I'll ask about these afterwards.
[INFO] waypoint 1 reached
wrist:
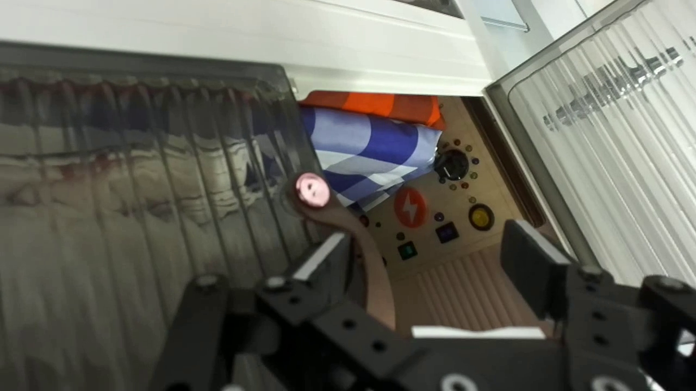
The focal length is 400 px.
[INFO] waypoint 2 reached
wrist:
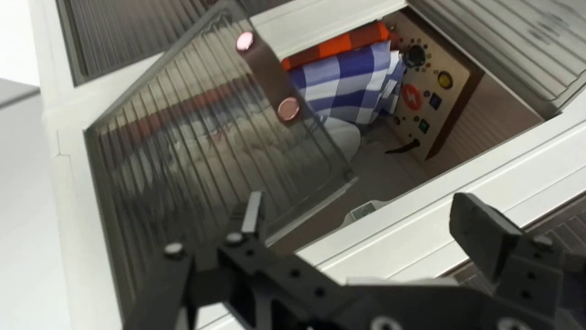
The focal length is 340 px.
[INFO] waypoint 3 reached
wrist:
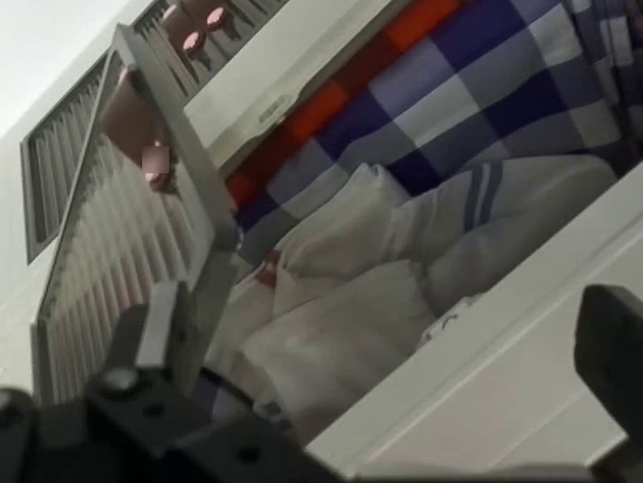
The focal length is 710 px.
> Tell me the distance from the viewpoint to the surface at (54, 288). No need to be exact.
About 387 mm.
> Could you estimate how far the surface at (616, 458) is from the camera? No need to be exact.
About 213 mm.
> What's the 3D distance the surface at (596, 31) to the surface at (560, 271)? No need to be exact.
About 253 mm.
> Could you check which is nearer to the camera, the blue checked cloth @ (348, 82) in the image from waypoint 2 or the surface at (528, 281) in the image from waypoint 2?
The surface at (528, 281) in the image from waypoint 2.
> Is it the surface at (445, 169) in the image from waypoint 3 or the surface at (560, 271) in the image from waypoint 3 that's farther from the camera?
The surface at (445, 169) in the image from waypoint 3.
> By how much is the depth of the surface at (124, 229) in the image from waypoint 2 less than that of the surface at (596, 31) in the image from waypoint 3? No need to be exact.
170 mm.
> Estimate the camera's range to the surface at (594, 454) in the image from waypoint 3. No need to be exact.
About 215 mm.
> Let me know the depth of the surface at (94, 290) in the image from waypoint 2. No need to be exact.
About 243 mm.
